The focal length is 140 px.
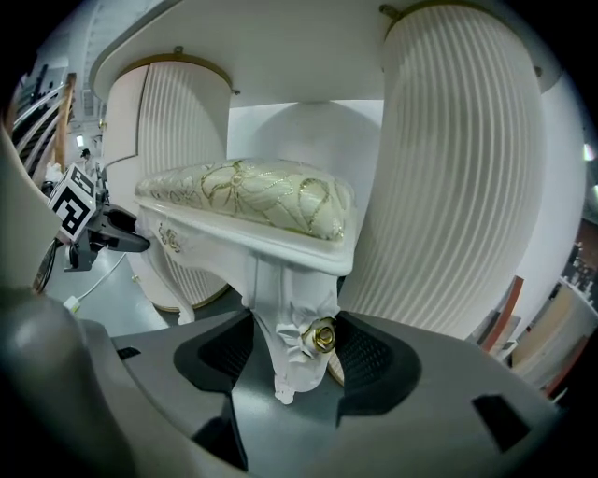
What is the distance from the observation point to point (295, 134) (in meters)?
0.491

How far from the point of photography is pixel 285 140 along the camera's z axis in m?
0.509

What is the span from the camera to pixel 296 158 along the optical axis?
0.533 meters

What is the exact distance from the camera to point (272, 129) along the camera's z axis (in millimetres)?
485

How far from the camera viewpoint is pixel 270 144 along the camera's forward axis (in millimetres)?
513

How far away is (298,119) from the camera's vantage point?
0.453 meters

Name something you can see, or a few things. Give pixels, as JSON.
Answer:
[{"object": "tabletop", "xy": [279, 56]}, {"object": "seat", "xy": [248, 202]}]

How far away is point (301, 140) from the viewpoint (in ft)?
1.628

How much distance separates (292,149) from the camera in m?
0.524

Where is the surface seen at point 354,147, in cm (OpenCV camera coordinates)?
(21.2, -34.9, 43.3)

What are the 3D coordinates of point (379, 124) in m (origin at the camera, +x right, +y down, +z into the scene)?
(0.284, -0.403, 0.354)
